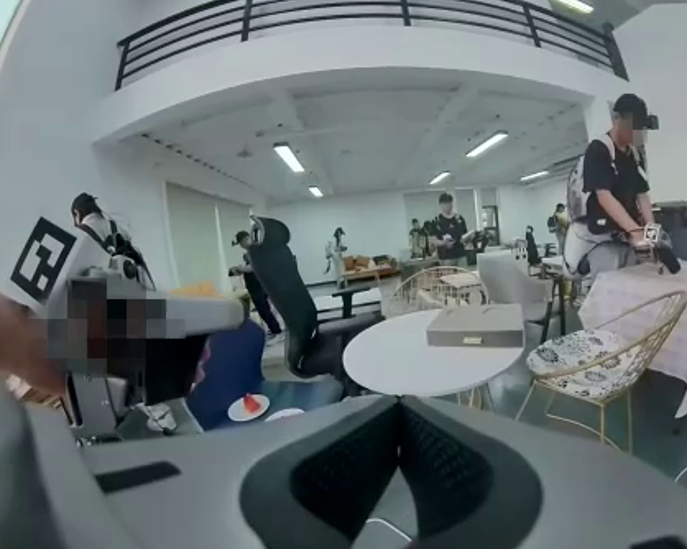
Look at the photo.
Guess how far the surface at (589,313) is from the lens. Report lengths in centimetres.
around 87.9 centimetres
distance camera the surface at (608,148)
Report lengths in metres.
around 0.823 metres
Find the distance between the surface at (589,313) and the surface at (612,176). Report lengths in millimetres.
around 810 millimetres
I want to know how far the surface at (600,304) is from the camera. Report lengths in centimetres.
around 80.5 centimetres
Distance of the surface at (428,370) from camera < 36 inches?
yes
